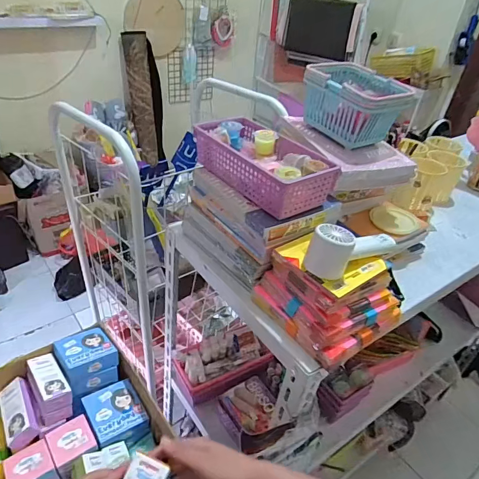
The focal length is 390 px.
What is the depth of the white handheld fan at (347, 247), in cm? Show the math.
Edge pixels: (312, 234), (392, 249)
True span ≈ 11.4 cm
Span in pixels = sqrt((392 - 312)^2 + (249 - 234)^2) = 81 px
Distance from the camera = focal length * true span / span in pixels = 390 * 11.4 / 81 = 54.9 cm
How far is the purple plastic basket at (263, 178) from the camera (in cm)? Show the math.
Edge pixels: (193, 130), (327, 200)
True span ≈ 25.0 cm
Span in pixels = sqrt((327 - 193)^2 + (200 - 130)^2) = 151 px
Distance from the camera = focal length * true span / span in pixels = 390 * 25.0 / 151 = 64.6 cm
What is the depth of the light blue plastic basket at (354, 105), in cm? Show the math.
Edge pixels: (303, 101), (417, 101)
True span ≈ 19.8 cm
Span in pixels = 417 - 303 = 114 px
Distance from the camera = focal length * true span / span in pixels = 390 * 19.8 / 114 = 67.7 cm
